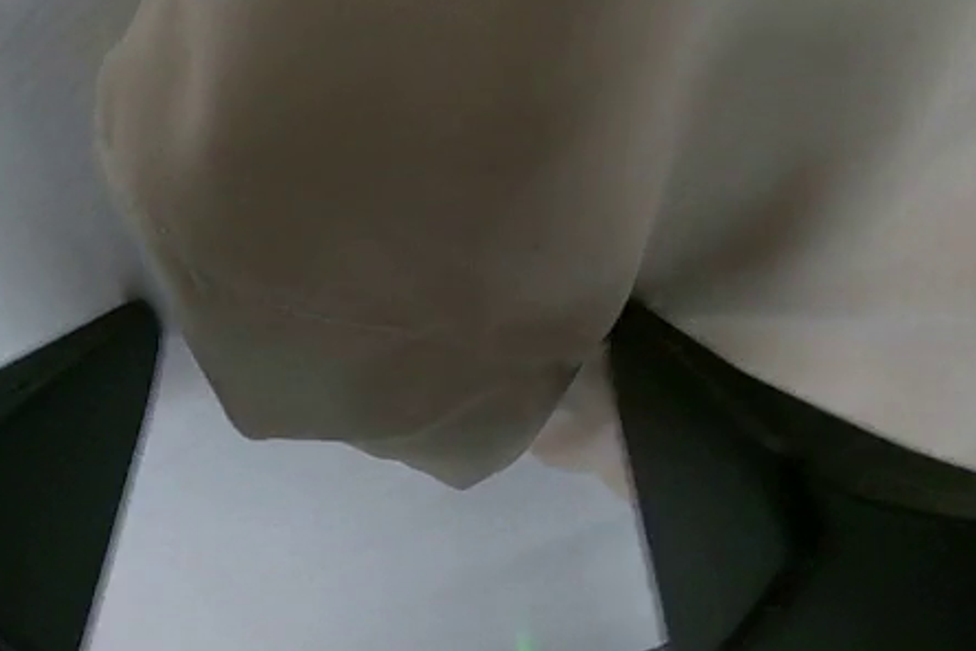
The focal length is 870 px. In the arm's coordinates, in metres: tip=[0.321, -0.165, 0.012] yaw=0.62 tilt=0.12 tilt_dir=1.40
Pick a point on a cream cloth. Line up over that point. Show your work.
Cream cloth: pixel (702, 3)
Going straight down, the gripper lands at: (378, 323)
Error right in the image ≈ 0.041 m
Error up in the image ≈ 0.063 m
Image right, in the arm's axes = (cos(yaw), sin(yaw)) = (cos(0.62), sin(0.62)) = (0.814, 0.581)
Image up, in the arm's axes = (-sin(yaw), cos(yaw)) = (-0.581, 0.814)
Move = error right × image right + error up × image up = 0.041 × (0.814, 0.581) + 0.063 × (-0.581, 0.814) = (-0.003, 0.075) m
Goal = tip + move = (0.321, -0.165) + (-0.003, 0.075) = (0.318, -0.090) m
Distance to move = √((-0.003)² + 0.075²) = 0.075 m
Lined up to begin with (within 0.02 m)? 0.075 ≥ 0.02, so no
